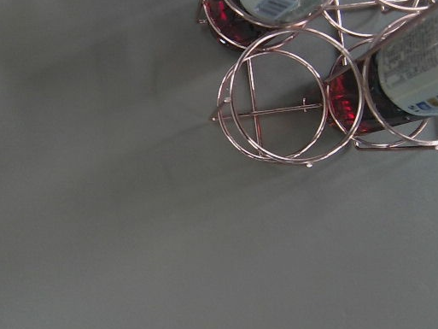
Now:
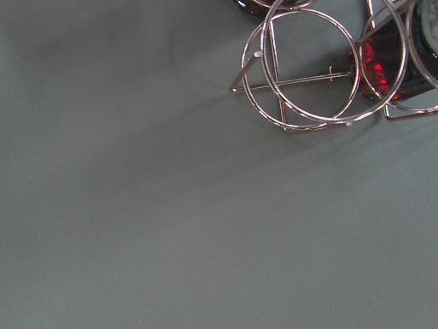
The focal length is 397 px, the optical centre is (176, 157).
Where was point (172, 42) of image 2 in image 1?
[156, 72]
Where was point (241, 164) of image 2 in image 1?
[218, 188]
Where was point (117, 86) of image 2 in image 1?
[103, 113]
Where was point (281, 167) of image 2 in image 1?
[256, 192]
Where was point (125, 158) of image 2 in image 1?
[110, 181]
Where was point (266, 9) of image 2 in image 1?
[244, 45]
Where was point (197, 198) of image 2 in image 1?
[177, 220]
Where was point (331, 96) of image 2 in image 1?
[305, 127]
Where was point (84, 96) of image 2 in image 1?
[73, 122]
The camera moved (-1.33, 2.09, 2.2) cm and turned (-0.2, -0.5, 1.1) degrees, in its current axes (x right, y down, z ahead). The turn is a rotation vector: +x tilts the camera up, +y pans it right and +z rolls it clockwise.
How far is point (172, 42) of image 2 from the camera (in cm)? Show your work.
Same point in image 1: (156, 72)
Lens distortion: small
With the camera's turn undone = (156, 72) rotated by (0.2, 0.5, -1.1) degrees = (158, 71)
Shift in y = 71 − 42 = 29 px
Pixels from centre = 71 − 157 = -86 px
Depth = (focal length × move down − pixels from centre × move ahead) ÷ shift = (397 × 2.09 − (-86) × 2.2) ÷ 29 = (829.73 − (-189.2)) ÷ 29 = 1018.93 ÷ 29 = 35.1 cm
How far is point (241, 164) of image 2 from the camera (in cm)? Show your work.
Same point in image 1: (218, 188)
Lens distortion: small
With the camera's turn undone = (218, 188) rotated by (0.2, 0.5, -1.1) degrees = (222, 186)
Shift in y = 186 − 164 = 22 px
Pixels from centre = 186 − 157 = 29 px
Depth = (focal length × move down − pixels from centre × move ahead) ÷ shift = (397 × 2.09 − 29 × 2.2) ÷ 22 = (829.73 − 63.8) ÷ 22 = 765.93 ÷ 22 = 34.8 cm
